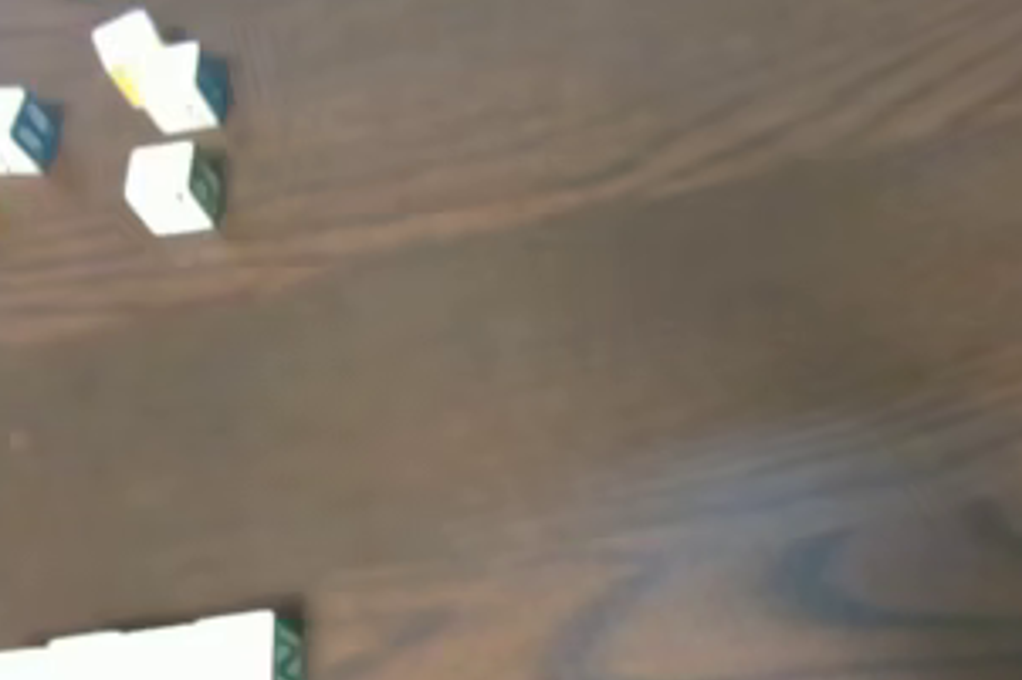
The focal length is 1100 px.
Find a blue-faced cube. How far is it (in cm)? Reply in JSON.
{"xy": [181, 76], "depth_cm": 53.3}
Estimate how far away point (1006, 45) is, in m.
0.52
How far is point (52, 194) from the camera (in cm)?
55.3
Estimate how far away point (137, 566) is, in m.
0.46
